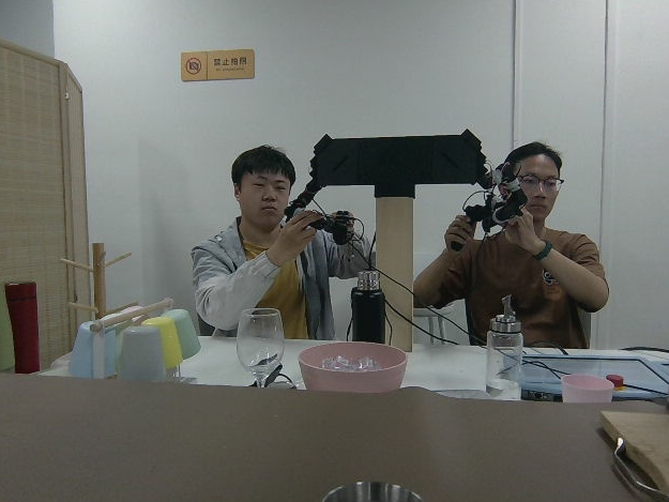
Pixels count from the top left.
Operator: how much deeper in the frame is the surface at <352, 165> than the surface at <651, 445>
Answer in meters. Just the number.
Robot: 0.79
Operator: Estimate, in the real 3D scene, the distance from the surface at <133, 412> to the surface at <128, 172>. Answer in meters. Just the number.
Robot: 2.35
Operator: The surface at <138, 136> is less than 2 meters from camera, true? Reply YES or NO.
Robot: NO.
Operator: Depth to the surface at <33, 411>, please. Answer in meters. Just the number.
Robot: 0.62
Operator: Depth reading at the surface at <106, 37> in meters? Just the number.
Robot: 2.69
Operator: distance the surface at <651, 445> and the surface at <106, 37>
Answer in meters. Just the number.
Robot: 3.00
